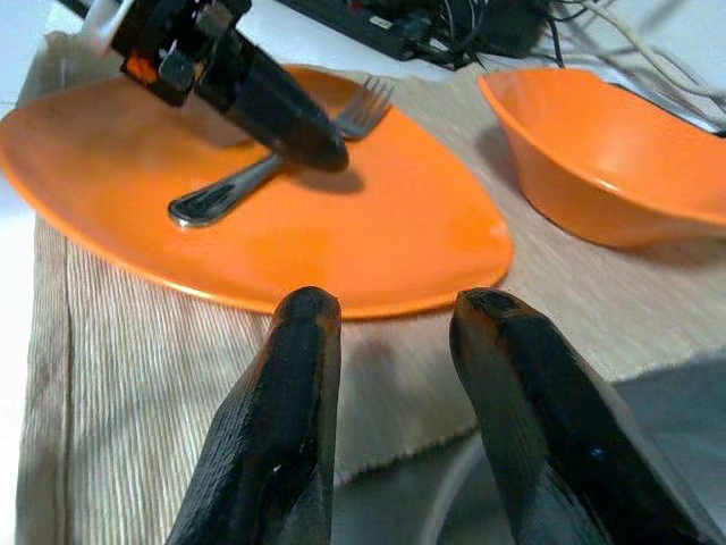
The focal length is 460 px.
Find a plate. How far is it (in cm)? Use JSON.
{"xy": [394, 233], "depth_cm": 21.3}
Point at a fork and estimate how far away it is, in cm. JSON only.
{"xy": [202, 207], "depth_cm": 19.1}
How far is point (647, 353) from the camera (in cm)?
19.2
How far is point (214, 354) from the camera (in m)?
0.14
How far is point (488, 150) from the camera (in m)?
0.32
